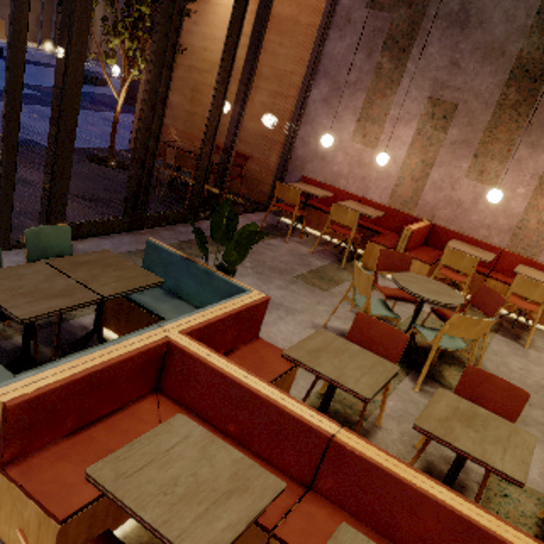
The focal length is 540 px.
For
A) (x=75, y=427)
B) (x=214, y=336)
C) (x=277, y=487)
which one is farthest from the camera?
(x=214, y=336)

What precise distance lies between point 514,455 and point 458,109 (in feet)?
22.6

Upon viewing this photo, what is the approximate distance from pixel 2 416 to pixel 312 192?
289 inches

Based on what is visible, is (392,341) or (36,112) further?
(36,112)

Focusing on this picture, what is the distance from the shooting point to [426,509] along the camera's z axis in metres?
2.60

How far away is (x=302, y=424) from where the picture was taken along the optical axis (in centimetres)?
286

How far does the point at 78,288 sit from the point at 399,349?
2.44 m

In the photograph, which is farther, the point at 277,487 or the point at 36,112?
the point at 36,112

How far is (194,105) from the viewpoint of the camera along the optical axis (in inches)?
444

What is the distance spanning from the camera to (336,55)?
973 centimetres

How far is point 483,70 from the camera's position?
8721 mm

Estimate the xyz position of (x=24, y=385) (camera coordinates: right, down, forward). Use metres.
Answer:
(-1.18, 0.54, 2.43)

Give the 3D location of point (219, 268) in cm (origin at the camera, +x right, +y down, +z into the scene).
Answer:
(-46, -1, 463)

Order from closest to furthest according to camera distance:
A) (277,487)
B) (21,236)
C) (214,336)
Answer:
(277,487) < (214,336) < (21,236)

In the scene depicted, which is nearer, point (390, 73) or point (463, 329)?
point (463, 329)

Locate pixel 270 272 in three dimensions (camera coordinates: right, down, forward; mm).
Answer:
(-50, 31, 7325)

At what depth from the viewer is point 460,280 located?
308 inches

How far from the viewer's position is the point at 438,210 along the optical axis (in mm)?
9329

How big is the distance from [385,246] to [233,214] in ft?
15.4

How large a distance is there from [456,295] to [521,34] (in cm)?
467

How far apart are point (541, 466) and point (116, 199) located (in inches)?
261

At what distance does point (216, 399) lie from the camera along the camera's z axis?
10.2ft

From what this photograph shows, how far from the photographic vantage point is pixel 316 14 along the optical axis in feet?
32.1
